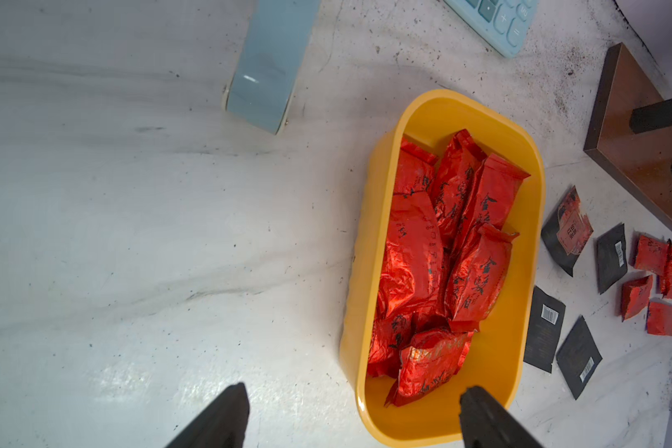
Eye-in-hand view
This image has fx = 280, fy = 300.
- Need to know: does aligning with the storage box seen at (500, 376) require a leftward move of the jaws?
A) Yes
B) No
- B
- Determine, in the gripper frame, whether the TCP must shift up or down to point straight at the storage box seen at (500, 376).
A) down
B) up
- A
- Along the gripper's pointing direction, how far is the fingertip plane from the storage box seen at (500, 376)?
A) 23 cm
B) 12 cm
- B
